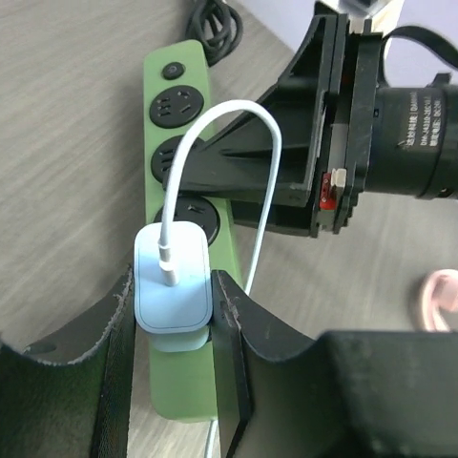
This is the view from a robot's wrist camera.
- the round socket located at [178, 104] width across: 3.5 cm
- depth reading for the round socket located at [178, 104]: 23.6 cm
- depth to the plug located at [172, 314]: 12.4 cm
